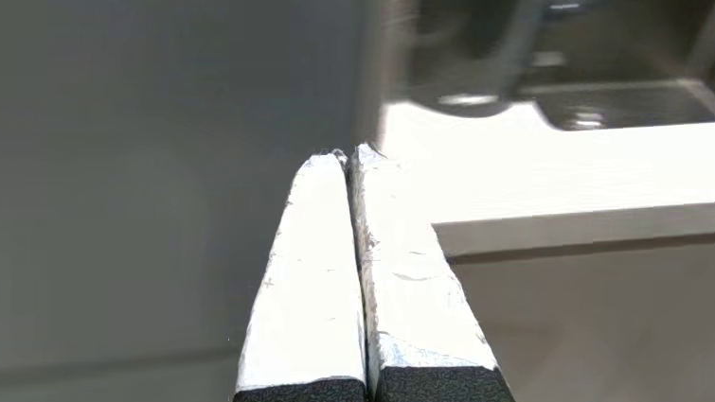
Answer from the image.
Give the depth of point (497, 199) relative to the camera.
1. 5.4 centimetres 2. 11.4 centimetres 3. 50.0 centimetres 4. 23.8 centimetres
3.

distance camera point (268, 89)
1. 27.3 centimetres 2. 43.8 centimetres
1.

what depth is point (36, 381) at
1. 36.2 centimetres 2. 23.0 centimetres
1.

Could you figure out which of point (180, 125) and point (489, 289) is farther away?
1. point (180, 125) 2. point (489, 289)
2.

Length of the straight line joining point (36, 381) and point (268, 89)?
1. 175.1 centimetres 2. 24.4 centimetres 3. 47.1 centimetres 4. 90.8 centimetres
2.

How far away does point (482, 146) sit from the point where this was shot?
1. 31.0 centimetres 2. 54.7 centimetres
2.

